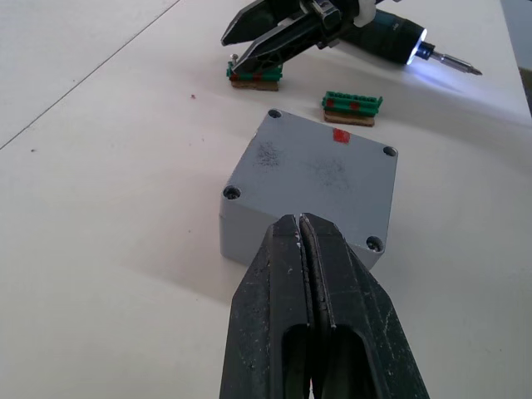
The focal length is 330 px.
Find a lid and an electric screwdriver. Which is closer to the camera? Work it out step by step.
Lid: pixel (329, 166), depth: about 15.1 cm
Electric screwdriver: pixel (391, 38), depth: about 29.1 cm
Comparison: 15.1 < 29.1
Answer: lid
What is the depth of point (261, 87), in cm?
24.9
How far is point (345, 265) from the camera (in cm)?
6.7
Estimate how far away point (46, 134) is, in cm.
20.3
